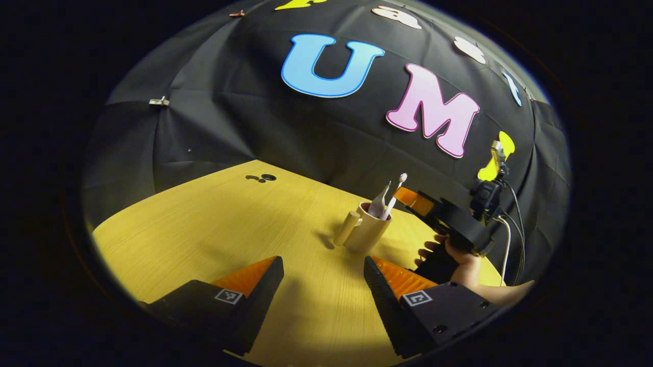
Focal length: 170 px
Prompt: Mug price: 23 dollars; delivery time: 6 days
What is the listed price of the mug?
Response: The mug is listed at 23 dollars.

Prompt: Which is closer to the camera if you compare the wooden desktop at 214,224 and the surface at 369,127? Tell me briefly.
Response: The wooden desktop at 214,224 is closer to the camera.

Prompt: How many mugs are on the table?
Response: One

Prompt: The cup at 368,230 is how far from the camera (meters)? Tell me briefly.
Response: The camera is 0.291 meters from the cup at 368,230.

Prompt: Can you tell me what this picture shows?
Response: A fisheye view of a wooden table with a mug holding some slim items, gripper jaws in front, a hand holding a black device on the right, and colourful letters on a dark cloth behind.

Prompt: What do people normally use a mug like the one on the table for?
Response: Drinking hot drinks

